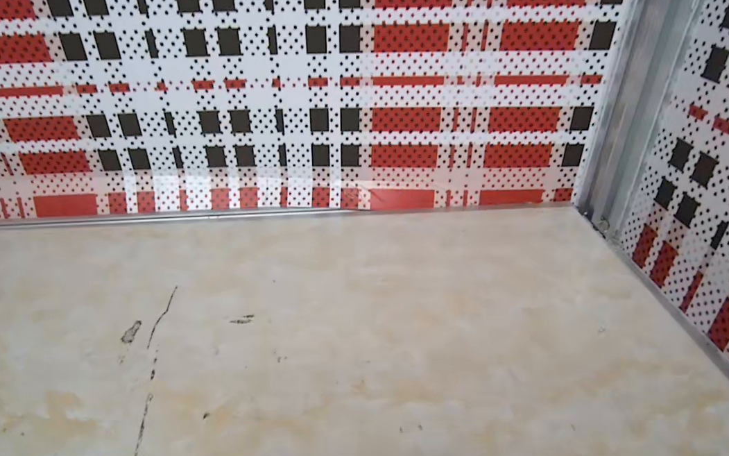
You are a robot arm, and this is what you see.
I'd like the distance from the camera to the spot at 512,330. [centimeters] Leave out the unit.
31.3

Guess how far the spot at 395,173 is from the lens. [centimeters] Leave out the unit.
48.5

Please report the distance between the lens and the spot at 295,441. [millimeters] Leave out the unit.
240

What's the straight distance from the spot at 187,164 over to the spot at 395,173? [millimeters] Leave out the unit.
210

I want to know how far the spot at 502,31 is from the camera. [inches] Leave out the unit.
17.3

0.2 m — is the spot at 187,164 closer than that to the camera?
No.

